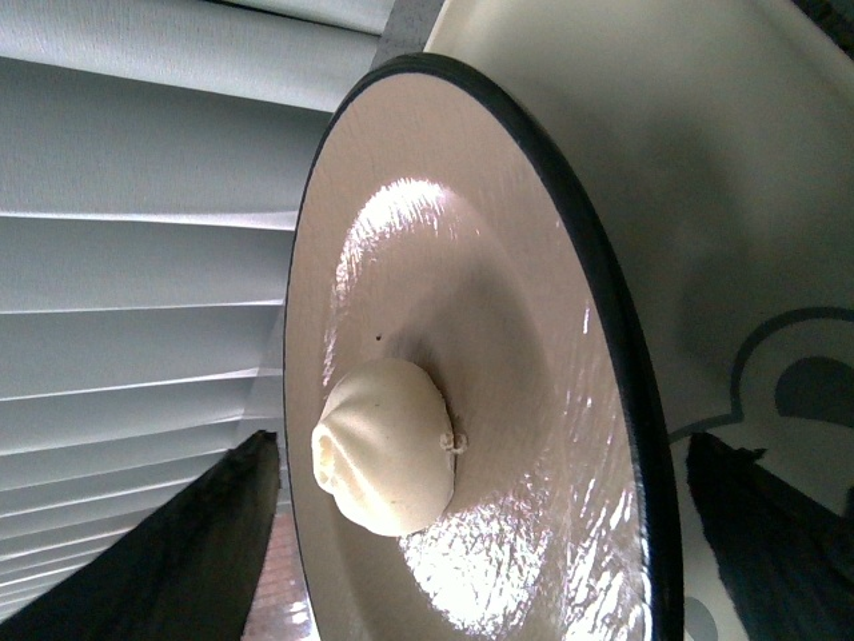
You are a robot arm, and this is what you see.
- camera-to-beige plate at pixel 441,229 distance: 6.1 in.
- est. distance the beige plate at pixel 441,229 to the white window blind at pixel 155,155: 9.6 in.
